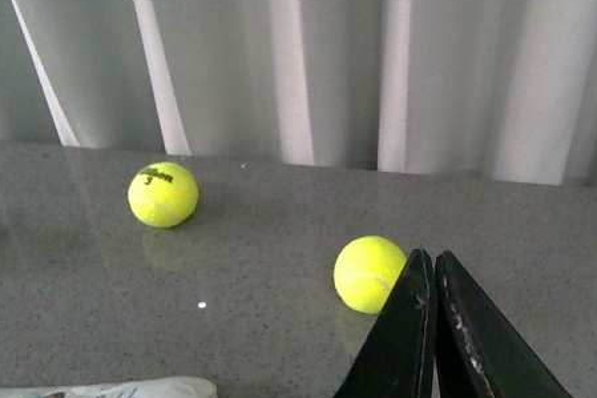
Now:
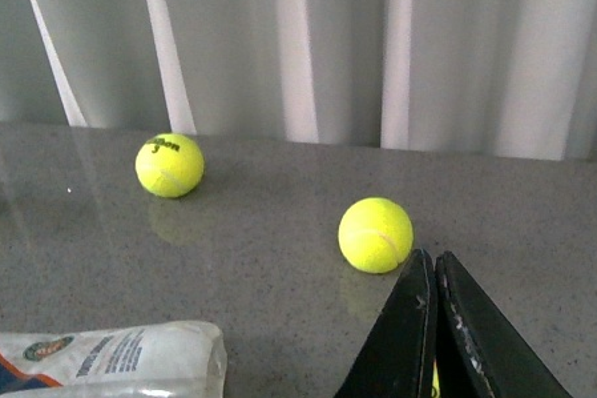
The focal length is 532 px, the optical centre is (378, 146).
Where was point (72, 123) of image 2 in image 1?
[64, 142]
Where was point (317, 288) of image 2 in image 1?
[312, 328]
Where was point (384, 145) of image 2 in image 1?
[381, 168]
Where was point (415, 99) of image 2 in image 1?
[413, 123]
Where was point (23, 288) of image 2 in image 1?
[14, 328]
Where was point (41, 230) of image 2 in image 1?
[33, 263]
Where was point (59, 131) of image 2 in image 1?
[51, 151]
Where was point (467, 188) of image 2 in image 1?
[464, 216]
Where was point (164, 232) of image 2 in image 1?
[157, 265]
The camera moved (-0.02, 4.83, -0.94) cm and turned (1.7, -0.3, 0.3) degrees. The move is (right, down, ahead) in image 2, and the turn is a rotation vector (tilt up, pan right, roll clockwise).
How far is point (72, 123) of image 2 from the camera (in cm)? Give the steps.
Match in image 1: (64, 142)
Lens distortion: small
With the camera's turn undone = (64, 142) rotated by (-1.7, 0.3, -0.3) degrees = (68, 159)
Disparity in y = 159 - 123 = 36 px
Pixels from centre = 159 - 146 = 13 px
Depth = (focal length · move down - pixels from centre · move ahead) / disparity = (532 · 4.83 - 13 · (-0.94)) / 36 = (2569.56 - (-12.22)) / 36 = 2581.78 / 36 = 71.7 cm
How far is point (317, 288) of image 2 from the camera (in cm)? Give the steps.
Match in image 1: (312, 328)
Lens distortion: small
With the camera's turn undone = (312, 328) rotated by (-1.7, 0.3, -0.3) degrees = (315, 346)
Disparity in y = 346 - 288 = 58 px
Pixels from centre = 346 - 146 = 200 px
Depth = (focal length · move down - pixels from centre · move ahead) / disparity = (532 · 4.83 - 200 · (-0.94)) / 58 = (2569.56 - (-188)) / 58 = 2757.56 / 58 = 47.5 cm
